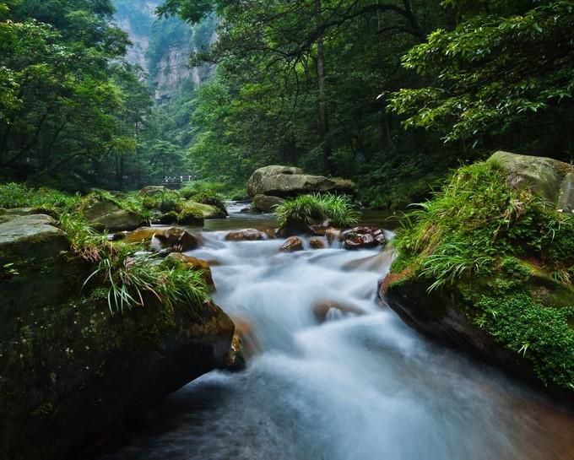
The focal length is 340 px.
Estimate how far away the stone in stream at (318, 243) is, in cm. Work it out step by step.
Endpoints: (309, 243), (325, 243)
Real size ≈ 33.9 cm
Size in pixels = 325 − 309 = 16 px
Distance from the camera = focal length × real size ÷ size in pixels = 340 × 33.9 ÷ 16 = 720.4 cm
